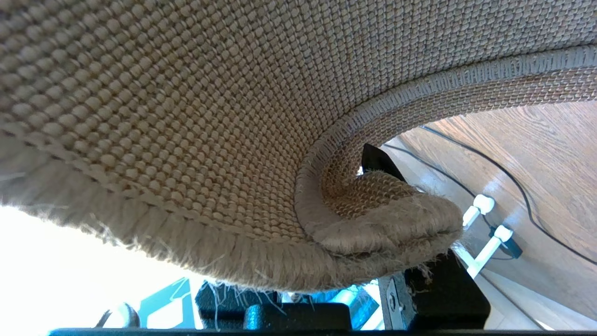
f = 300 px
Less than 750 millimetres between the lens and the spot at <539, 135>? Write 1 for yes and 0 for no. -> 1
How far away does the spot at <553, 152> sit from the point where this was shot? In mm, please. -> about 519 millimetres
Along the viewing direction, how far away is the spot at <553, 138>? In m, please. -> about 0.495 metres
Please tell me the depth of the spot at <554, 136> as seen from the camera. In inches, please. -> about 19.3 inches
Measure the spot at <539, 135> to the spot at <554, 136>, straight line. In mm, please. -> about 26 millimetres
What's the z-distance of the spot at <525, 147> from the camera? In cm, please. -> about 56.7 centimetres
